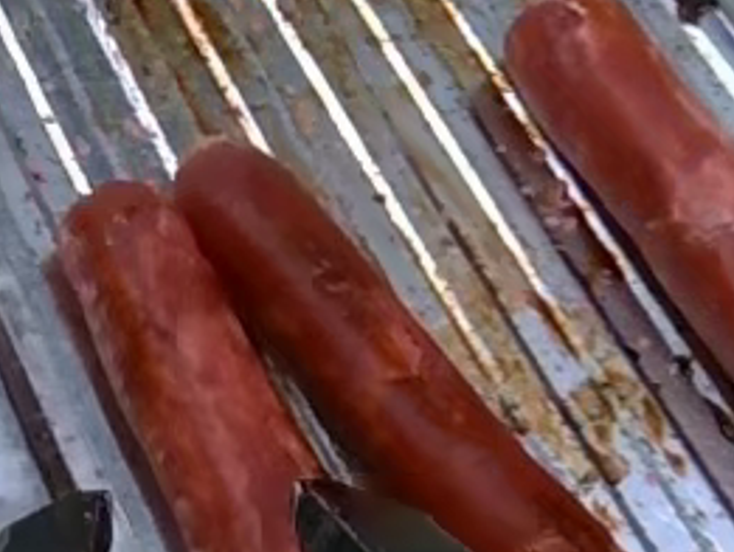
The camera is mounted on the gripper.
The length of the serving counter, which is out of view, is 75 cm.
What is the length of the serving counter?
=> 75 cm.
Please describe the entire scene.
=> Three reddish-brown sausages lie on a ridged, silvery surface marked with brown residue. Two of them rest side by side towards the left and centre, while the third lies apart at the upper right. Dark gripper tips are visible along the bottom edge.
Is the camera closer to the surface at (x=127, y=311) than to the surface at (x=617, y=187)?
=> yes
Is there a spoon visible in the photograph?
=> No, there is no spoon visible in the photograph.
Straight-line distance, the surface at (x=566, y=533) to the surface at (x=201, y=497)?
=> 4.2 centimetres
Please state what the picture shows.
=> The picture shows reddish-brown sausages lying on a ridged metallic surface.
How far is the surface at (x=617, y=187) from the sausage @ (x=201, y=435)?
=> 7.1 centimetres
